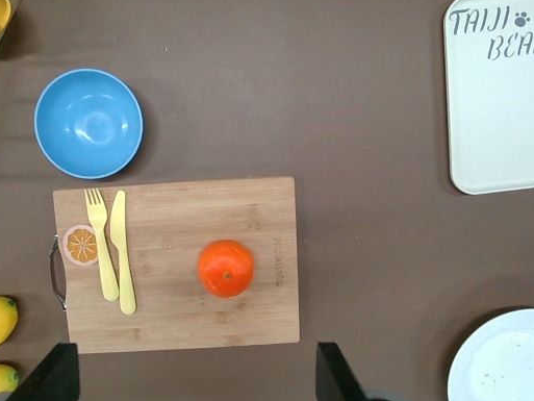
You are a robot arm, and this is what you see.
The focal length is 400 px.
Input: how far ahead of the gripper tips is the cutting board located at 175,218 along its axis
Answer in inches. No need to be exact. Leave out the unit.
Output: 15
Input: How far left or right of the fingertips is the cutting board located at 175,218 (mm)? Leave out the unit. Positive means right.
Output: -57
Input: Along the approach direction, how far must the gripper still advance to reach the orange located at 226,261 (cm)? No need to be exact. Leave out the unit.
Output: 34
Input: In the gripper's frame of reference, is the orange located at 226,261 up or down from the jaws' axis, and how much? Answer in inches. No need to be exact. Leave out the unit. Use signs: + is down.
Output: 2
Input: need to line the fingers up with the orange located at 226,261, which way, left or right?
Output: right
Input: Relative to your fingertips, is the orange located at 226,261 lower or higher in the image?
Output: higher
